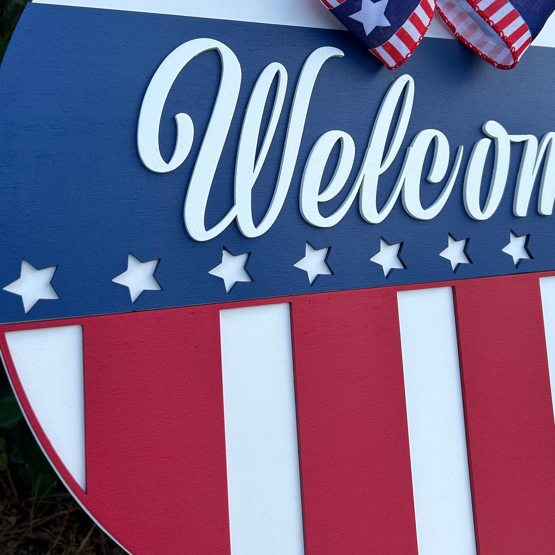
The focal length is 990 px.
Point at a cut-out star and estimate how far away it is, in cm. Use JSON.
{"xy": [33, 285], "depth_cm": 50.7}
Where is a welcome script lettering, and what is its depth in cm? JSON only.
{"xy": [374, 163], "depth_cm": 59.2}
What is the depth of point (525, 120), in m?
0.647
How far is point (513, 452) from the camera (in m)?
0.608
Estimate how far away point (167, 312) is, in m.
0.535
